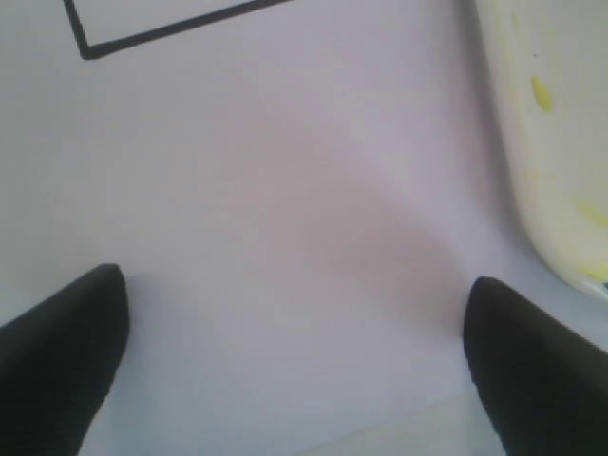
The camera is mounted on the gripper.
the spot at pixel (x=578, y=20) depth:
13.0 cm
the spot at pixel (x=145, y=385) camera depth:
12.6 cm
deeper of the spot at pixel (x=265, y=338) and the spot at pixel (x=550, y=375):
the spot at pixel (x=265, y=338)
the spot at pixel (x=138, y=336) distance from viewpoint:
12.7 cm
